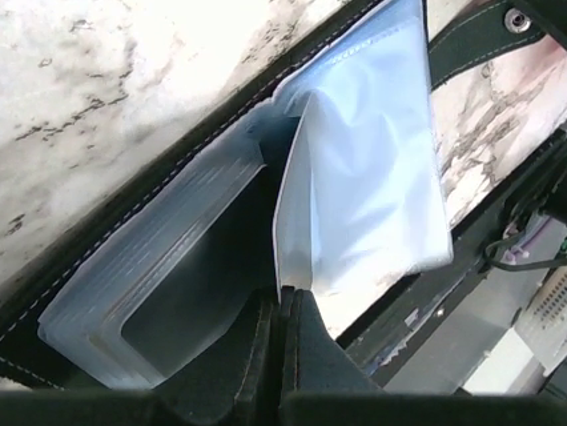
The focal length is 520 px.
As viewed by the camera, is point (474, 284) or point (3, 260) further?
point (474, 284)

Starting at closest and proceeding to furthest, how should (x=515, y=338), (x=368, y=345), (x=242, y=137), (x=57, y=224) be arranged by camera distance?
(x=57, y=224) < (x=242, y=137) < (x=368, y=345) < (x=515, y=338)

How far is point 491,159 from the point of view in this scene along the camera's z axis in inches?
12.91

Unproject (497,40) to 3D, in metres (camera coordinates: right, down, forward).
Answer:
(0.085, -0.069, 0.206)

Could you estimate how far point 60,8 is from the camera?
0.09 m

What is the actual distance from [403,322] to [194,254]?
281 mm

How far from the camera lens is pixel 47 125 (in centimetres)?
10.1

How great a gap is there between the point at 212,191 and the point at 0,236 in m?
0.05

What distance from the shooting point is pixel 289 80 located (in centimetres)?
14.3

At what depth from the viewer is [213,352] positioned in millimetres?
95

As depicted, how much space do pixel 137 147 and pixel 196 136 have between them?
1.6cm

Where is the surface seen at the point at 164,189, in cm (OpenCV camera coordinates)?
(-2.9, -0.5, 12.7)

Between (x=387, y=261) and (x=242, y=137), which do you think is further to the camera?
(x=387, y=261)

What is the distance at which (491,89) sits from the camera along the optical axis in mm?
264

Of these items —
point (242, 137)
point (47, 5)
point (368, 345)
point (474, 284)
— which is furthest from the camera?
point (474, 284)

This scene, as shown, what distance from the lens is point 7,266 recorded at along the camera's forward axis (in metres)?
0.11

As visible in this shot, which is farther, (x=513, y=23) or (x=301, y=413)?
(x=513, y=23)

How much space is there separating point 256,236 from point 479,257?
0.35 meters

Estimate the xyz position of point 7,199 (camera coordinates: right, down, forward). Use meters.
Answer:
(-0.053, -0.003, 0.103)

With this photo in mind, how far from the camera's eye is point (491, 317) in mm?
707

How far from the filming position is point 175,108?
0.12 meters

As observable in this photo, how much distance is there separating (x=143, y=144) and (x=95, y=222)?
0.02 meters

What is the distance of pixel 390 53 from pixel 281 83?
47 millimetres
